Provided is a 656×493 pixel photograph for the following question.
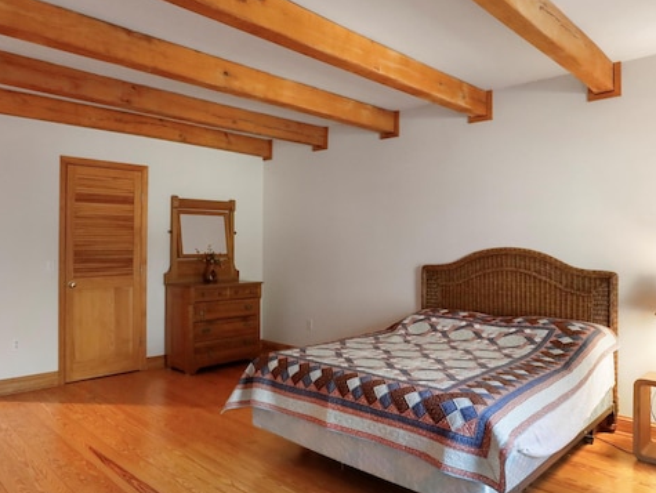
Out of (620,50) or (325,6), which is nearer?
(325,6)

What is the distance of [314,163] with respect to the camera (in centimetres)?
541

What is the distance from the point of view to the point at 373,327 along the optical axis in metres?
4.86

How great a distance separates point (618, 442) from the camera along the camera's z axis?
342 cm

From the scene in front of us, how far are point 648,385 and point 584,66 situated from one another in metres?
1.91

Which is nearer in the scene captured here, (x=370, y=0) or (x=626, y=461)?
(x=370, y=0)

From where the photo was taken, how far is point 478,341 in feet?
11.5

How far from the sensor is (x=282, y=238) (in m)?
5.73

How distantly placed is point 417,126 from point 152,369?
347 cm

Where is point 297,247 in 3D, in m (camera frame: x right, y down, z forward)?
(-0.35, 0.02, 5.56)

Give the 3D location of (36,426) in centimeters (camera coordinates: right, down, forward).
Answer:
(-202, 124, 329)

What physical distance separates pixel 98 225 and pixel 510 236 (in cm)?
358

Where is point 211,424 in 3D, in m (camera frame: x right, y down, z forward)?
(-0.83, 1.27, 3.48)

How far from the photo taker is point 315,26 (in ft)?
8.64

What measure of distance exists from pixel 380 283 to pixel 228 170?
2.18 metres

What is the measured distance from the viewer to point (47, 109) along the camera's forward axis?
12.9 ft

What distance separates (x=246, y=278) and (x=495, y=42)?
370 centimetres

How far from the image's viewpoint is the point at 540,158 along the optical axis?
391 cm

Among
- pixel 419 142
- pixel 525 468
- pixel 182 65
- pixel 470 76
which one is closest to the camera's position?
pixel 525 468

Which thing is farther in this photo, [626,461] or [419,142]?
[419,142]

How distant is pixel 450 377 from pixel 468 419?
1.47 feet

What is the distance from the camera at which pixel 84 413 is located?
11.7 ft

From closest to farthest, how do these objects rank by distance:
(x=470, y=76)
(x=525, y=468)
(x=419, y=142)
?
(x=525, y=468), (x=470, y=76), (x=419, y=142)
